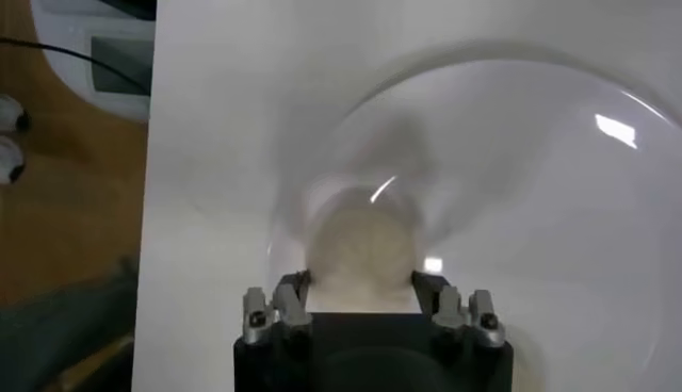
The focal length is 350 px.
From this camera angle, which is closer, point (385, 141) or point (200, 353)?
point (385, 141)

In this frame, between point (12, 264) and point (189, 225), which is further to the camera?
point (12, 264)

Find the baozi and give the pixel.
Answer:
(360, 247)

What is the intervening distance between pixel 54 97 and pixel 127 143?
274 mm

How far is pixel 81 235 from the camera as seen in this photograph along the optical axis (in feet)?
3.57

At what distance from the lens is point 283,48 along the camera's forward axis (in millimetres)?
261

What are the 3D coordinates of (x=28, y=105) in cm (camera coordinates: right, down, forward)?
(-98.3, -28.4, 107.5)

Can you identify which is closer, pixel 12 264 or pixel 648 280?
pixel 648 280

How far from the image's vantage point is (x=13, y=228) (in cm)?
111.7

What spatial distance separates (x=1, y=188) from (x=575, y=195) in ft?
5.05

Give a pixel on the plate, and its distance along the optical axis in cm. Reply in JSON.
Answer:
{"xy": [532, 191], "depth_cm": 24.3}

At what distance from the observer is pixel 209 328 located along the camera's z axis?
10.85 inches

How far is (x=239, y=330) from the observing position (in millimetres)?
274

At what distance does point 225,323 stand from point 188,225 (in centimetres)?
8.3

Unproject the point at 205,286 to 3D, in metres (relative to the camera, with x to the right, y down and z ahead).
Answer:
(-0.110, 0.070, 0.274)

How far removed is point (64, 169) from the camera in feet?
3.54

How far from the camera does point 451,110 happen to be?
23.3 centimetres

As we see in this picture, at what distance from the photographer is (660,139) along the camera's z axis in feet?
0.73

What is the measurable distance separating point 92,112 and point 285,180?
1.09 metres
